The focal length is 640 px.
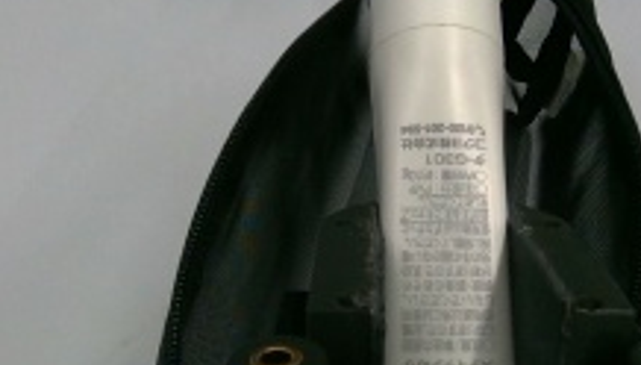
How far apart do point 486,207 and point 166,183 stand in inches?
5.61

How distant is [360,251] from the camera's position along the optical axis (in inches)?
3.55

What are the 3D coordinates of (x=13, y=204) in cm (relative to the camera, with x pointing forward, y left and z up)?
(21.4, 9.7, -0.7)

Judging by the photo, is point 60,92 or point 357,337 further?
point 60,92

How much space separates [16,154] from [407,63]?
16.5 centimetres

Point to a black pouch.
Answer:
[277,201]

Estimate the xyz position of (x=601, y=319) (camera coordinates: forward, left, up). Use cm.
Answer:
(7.0, -3.3, -1.6)

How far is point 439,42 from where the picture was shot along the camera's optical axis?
11.1 cm

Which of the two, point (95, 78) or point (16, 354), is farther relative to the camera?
point (95, 78)

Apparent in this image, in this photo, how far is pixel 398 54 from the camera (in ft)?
0.37

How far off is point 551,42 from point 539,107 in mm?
27

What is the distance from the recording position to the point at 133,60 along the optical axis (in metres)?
0.25

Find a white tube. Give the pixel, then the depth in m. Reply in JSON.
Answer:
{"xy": [445, 178], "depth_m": 0.099}

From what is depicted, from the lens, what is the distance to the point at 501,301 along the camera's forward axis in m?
0.09

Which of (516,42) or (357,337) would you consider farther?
(516,42)

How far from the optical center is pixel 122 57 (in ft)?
0.82

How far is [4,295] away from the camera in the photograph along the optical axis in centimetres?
19.5

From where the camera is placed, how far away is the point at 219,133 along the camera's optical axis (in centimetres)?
22.8
